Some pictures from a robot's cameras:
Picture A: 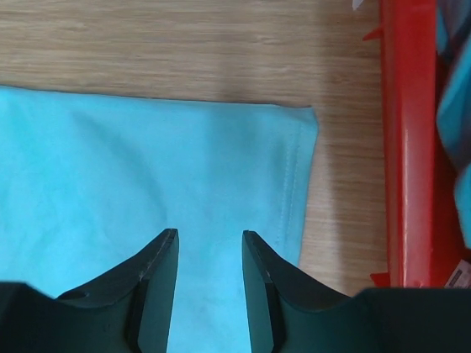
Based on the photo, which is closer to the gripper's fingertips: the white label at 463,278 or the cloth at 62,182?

The cloth.

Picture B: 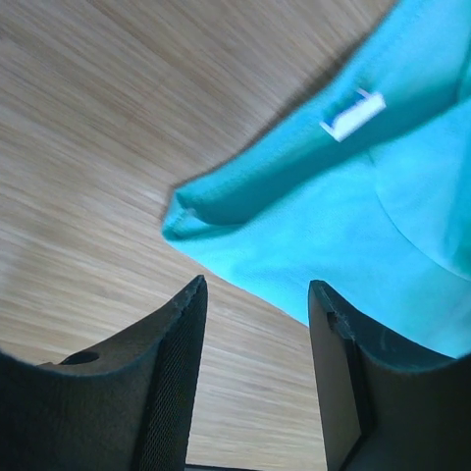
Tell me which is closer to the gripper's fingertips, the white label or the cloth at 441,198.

The white label.

